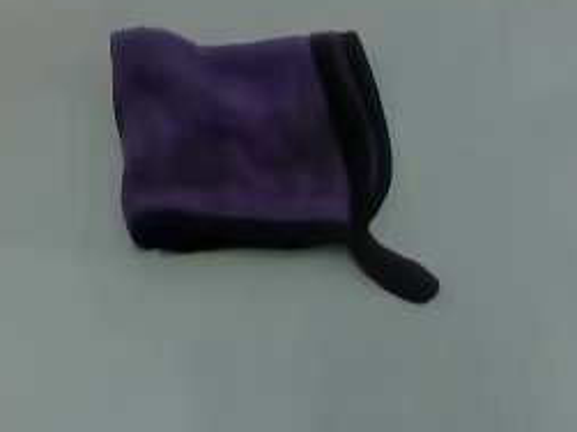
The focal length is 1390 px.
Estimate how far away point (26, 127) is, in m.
0.62
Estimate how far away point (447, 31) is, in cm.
65.0
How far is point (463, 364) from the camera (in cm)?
55.0
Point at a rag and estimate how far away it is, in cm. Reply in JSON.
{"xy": [242, 141], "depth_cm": 59.8}
